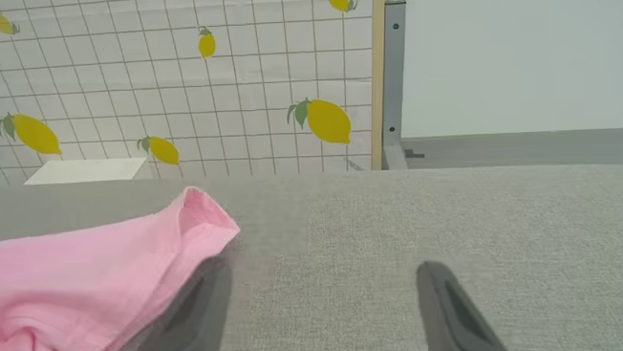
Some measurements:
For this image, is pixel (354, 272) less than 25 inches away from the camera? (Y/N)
Y

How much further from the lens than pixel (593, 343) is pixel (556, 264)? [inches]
By about 2.2 inches.

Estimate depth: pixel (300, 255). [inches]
I'd say 11.8 inches.

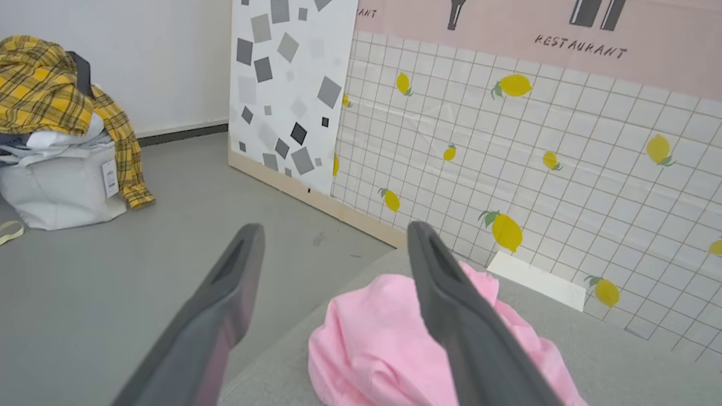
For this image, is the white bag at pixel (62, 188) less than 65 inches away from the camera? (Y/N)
Y

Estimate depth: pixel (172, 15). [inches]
I'd say 57.9 inches.

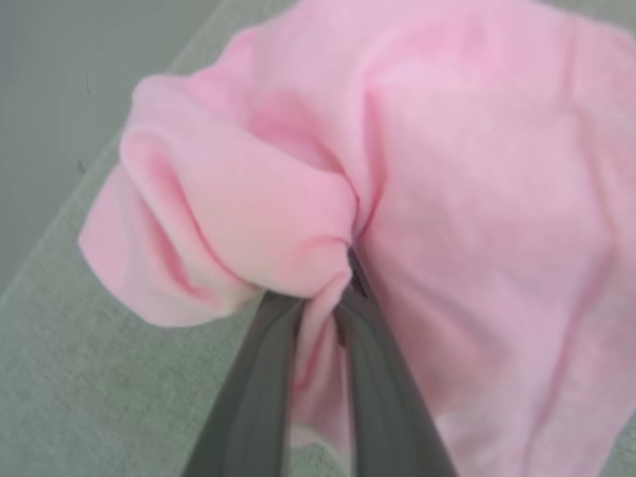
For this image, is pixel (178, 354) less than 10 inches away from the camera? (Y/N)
Y

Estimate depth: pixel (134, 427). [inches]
I'd say 5.3 inches.

